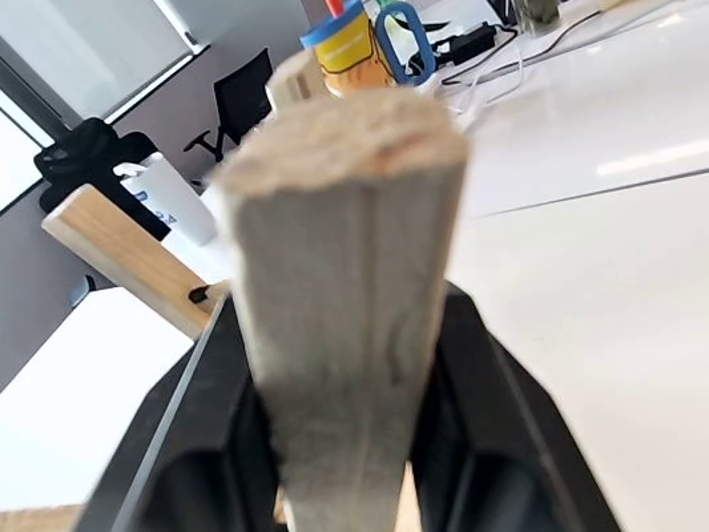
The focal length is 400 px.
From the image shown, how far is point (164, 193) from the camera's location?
694 mm

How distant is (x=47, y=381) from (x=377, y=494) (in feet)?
2.666

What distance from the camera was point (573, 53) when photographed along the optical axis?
546mm

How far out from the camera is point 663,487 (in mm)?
201

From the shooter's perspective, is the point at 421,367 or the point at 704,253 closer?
the point at 421,367

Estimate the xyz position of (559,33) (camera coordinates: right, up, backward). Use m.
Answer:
(0.298, 0.339, -0.606)

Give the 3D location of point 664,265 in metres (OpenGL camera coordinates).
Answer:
(0.206, 0.000, -0.280)

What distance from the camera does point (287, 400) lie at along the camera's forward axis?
0.061 m

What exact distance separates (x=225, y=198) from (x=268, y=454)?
0.042 meters

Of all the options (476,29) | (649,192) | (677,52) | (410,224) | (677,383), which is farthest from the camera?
(476,29)

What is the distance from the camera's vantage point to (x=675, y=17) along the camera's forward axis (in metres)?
0.482

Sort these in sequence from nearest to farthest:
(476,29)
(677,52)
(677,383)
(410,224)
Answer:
(410,224) → (677,383) → (677,52) → (476,29)

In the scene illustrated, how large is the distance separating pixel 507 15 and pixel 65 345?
3.266 feet

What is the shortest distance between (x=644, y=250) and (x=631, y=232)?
21mm

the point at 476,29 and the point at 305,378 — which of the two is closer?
the point at 305,378

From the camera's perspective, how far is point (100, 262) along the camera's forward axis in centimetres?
23.9

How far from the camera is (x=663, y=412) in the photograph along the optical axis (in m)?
0.223

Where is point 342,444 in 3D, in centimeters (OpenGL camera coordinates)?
(-0.2, -3.0, -6.7)

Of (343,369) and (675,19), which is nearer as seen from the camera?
(343,369)

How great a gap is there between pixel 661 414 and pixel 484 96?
48.4 cm

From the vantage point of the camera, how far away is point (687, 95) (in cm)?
38.2

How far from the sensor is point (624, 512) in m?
0.201

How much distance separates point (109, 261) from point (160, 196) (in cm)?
50.8
